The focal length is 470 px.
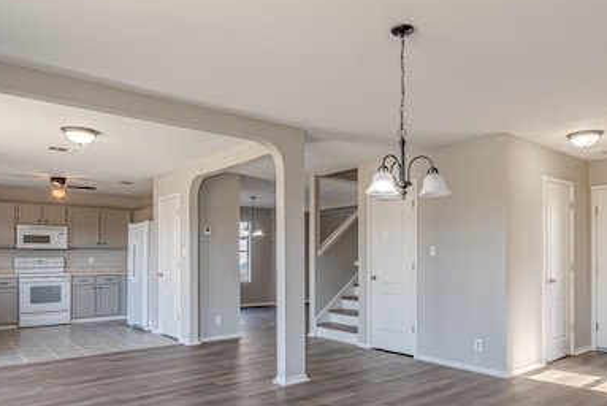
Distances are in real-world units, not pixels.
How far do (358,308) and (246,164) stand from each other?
8.14ft

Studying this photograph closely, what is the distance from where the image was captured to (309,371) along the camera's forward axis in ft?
16.2

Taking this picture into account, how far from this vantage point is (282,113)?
4329 mm

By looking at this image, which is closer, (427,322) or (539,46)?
(539,46)

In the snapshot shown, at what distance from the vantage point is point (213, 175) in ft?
22.2

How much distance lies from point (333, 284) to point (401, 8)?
5582 millimetres

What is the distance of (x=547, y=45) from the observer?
285 cm

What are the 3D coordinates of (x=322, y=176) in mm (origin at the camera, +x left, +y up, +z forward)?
(-323, 394, 7564)

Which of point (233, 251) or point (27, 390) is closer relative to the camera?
point (27, 390)

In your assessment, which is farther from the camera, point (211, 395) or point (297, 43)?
point (211, 395)

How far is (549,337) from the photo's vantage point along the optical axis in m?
5.14

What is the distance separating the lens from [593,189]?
5.88m

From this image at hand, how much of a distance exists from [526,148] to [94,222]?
808 cm

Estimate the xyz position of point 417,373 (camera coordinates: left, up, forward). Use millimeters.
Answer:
(-1217, -1811, 4771)

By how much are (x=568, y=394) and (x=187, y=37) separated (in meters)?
4.18

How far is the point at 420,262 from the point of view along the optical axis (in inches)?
220

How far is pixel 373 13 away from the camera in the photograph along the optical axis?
2.58 metres

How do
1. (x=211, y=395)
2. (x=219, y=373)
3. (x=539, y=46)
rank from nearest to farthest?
(x=539, y=46) → (x=211, y=395) → (x=219, y=373)

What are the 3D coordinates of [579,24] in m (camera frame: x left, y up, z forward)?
(-1.52, 0.97, 2.60)

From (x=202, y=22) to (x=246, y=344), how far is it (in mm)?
4828

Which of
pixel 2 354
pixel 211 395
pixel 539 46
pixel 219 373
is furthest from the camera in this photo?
pixel 2 354

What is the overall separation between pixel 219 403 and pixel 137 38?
9.32ft

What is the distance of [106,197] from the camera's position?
10047 millimetres
